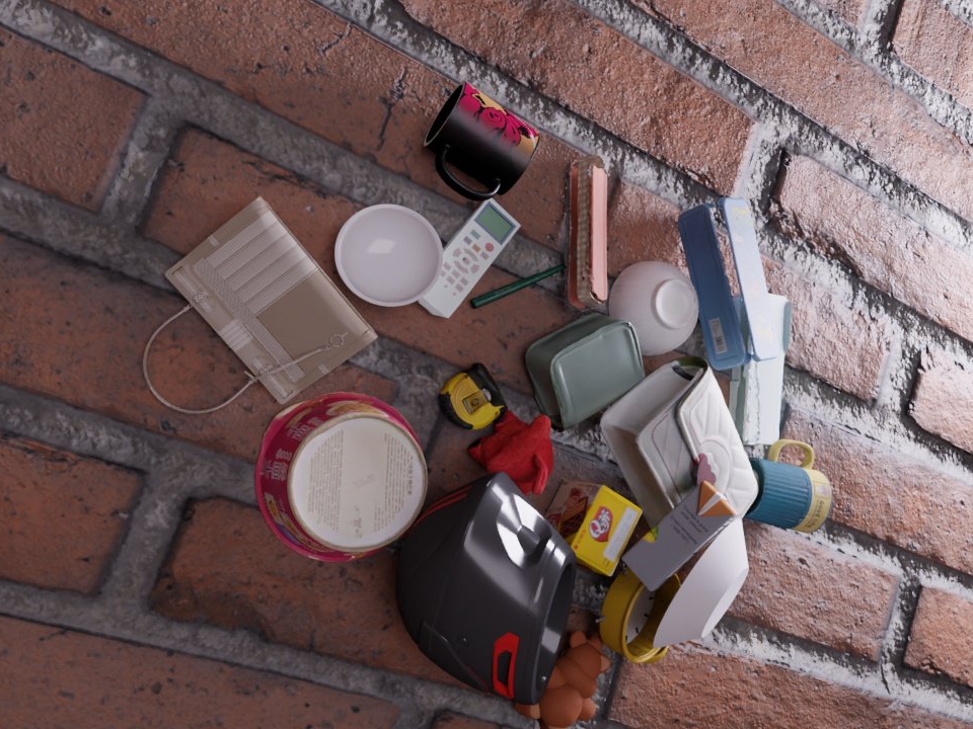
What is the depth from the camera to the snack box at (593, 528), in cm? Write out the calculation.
Opposite edges: (549, 505), (628, 542)
Real span across the view ≈ 9.8 cm
Span in pixels = √((628 − 549)² + (542 − 505)²) = 87 px
Focal length ≈ 930 px
Depth = focal length × real span ÷ span in pixels = 930 × 9.8 ÷ 87 = 104.8 cm
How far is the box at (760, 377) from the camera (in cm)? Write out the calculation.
Opposite edges: (768, 294), (753, 446)
Real span across the view ≈ 19.9 cm
Span in pixels = √((768 − 753)² + (446 − 294)²) = 153 px
Depth = focal length × real span ÷ span in pixels = 930 × 19.9 ÷ 153 = 121.0 cm
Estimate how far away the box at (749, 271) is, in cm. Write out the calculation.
Opposite edges: (723, 197), (762, 360)
Real span across the view ≈ 21.1 cm
Span in pixels = √((762 − 723)² + (360 − 197)²) = 168 px
Depth = focal length × real span ÷ span in pixels = 930 × 21.1 ÷ 168 = 116.8 cm
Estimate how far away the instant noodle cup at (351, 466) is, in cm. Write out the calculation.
Opposite edges: (254, 476), (427, 476)
Real span across the view ≈ 17.6 cm
Span in pixels = 427 − 254 = 173 px
Depth = focal length × real span ÷ span in pixels = 930 × 17.6 ÷ 173 = 94.6 cm
